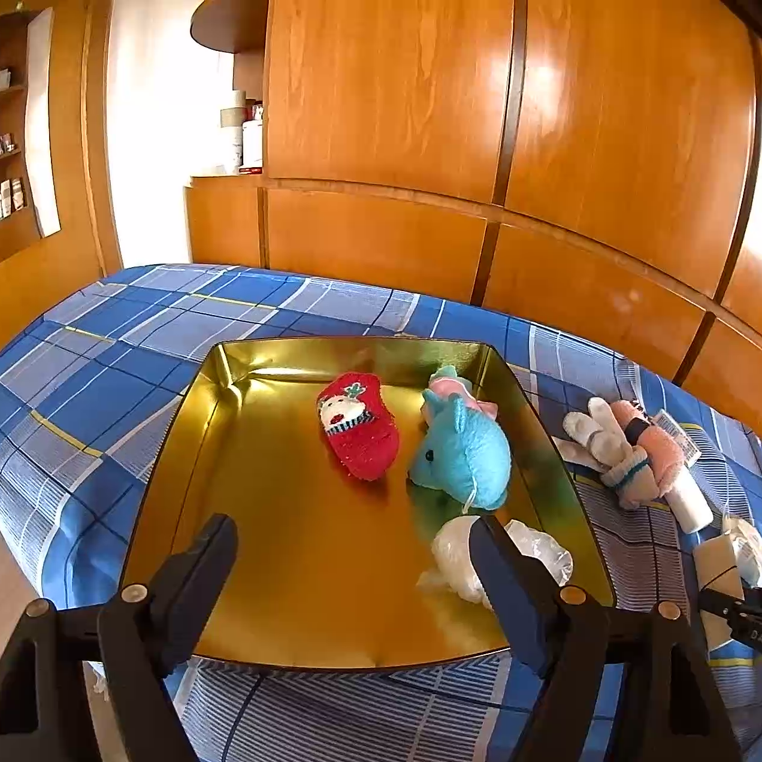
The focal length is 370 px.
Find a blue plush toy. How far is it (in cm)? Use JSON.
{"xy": [463, 458], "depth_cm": 22.2}
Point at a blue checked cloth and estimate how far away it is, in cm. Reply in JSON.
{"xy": [63, 420], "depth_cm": 30.0}
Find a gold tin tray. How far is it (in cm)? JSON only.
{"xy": [323, 587], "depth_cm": 21.2}
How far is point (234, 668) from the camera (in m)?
0.158
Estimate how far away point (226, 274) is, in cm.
58.1
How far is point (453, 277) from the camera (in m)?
0.512
